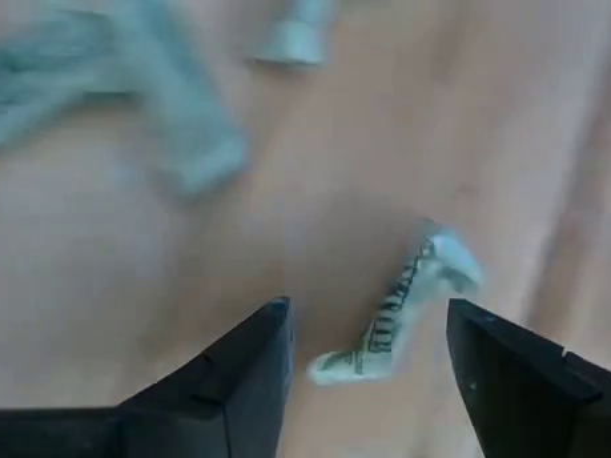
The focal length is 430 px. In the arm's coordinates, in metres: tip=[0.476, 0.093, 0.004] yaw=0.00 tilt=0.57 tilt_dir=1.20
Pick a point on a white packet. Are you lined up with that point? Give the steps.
White packet: at (441, 272)
Spot straight below the gripper: (364, 314)
Gap right in the picture ≈ 0.023 m
Gap up in the picture ≈ 0.012 m
Picture right, in the arm's axes = (cos(yaw), sin(yaw)) = (cos(0.00), sin(0.00)) = (1.000, 0.000)
Picture up, in the arm's axes = (-sin(yaw), cos(yaw)) = (0.000, 1.000)
Move = gap right × picture right + gap up × picture up = 0.023 × (1.000, 0.000) + 0.012 × (0.000, 1.000) = (0.023, 0.012) m
Goal = tip + move = (0.476, 0.093) + (0.023, 0.012) = (0.499, 0.105) m
Length of the move = √(0.023² + 0.012²) = 0.026 m
Lined up (within 0.02 m)? 0.026 ≥ 0.02, so no
